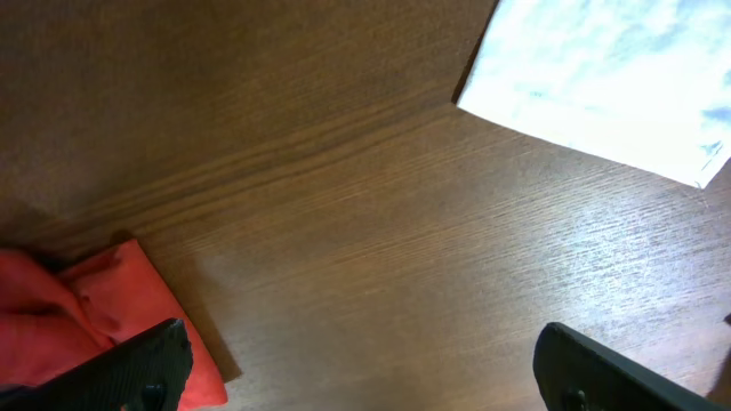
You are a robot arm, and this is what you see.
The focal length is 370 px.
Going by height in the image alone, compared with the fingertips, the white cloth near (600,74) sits higher.
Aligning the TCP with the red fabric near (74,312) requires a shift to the left.
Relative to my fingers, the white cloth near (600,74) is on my right.
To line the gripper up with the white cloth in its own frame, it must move 5.0 cm up.
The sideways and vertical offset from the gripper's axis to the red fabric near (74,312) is 20.9 cm left and 11.1 cm down.
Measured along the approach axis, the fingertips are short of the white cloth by 17.1 cm.
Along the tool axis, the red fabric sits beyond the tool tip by 13.6 cm.
